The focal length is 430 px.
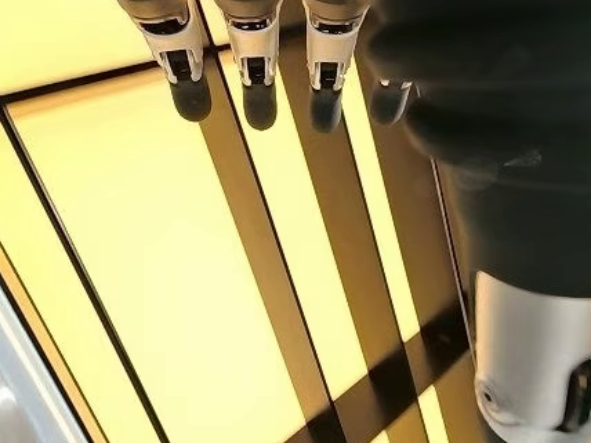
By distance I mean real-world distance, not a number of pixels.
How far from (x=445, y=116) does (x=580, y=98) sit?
1.5 cm

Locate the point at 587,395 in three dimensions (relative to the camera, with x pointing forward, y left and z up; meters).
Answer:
(0.067, -0.045, -0.027)

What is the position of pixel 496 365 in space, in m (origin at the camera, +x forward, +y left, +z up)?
(0.071, -0.032, -0.023)

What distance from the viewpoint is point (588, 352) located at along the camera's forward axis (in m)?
0.062

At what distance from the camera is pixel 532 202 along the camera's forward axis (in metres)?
0.056

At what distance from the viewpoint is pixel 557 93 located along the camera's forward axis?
5.1cm

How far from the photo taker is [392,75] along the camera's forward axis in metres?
0.063

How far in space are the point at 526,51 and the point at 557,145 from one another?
0.45 inches

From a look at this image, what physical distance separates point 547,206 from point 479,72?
0.73 inches

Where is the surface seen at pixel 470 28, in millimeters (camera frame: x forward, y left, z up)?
(51, -20, 23)

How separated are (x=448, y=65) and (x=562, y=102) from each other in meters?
0.014

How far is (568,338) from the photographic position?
2.42 inches

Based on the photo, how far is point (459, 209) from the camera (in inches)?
2.50

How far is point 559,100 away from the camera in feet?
0.166

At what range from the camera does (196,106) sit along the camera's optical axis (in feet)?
0.475

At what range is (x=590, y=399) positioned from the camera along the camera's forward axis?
68 millimetres

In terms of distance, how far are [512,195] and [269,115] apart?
0.418 feet
